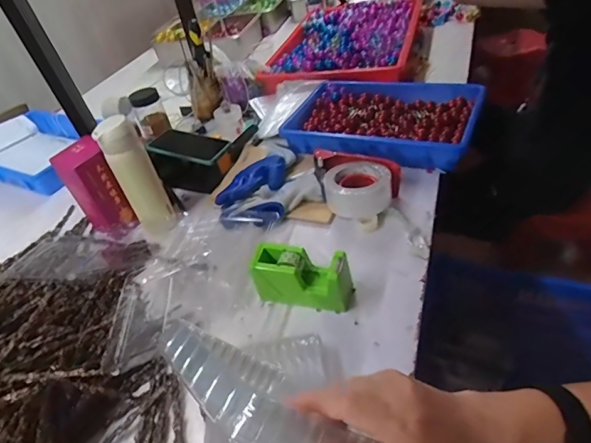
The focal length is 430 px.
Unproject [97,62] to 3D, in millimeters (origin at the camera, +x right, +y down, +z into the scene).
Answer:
(-1012, -813, 2216)

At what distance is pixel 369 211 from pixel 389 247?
7.5cm

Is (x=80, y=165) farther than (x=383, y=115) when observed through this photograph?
No

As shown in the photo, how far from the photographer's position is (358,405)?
29.3 cm

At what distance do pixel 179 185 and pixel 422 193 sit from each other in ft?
1.561

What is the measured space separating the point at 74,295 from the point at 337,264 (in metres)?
0.421

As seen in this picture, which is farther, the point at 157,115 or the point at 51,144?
the point at 51,144

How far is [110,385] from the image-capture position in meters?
0.517

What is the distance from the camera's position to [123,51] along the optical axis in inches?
92.96

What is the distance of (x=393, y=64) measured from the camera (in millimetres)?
993

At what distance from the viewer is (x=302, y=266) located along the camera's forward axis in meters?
0.590

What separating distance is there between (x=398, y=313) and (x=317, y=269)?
124mm

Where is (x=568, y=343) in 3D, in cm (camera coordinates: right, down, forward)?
(69.2, 31.0, 110.0)

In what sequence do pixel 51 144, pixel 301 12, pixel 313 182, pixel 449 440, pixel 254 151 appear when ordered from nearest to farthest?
pixel 449 440, pixel 313 182, pixel 254 151, pixel 51 144, pixel 301 12

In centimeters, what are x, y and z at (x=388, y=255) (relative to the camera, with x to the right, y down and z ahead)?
(14.0, 5.2, 65.6)

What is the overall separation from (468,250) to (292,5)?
1.006 metres

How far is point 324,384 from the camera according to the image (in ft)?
1.712

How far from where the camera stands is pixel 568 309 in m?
1.030

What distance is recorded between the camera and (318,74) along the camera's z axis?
1.009 meters

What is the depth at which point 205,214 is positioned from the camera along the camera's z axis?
77.9 centimetres

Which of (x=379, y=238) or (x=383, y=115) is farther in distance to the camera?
(x=383, y=115)

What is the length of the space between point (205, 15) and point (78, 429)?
1508 mm

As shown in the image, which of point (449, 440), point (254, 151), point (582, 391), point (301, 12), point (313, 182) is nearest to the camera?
point (449, 440)
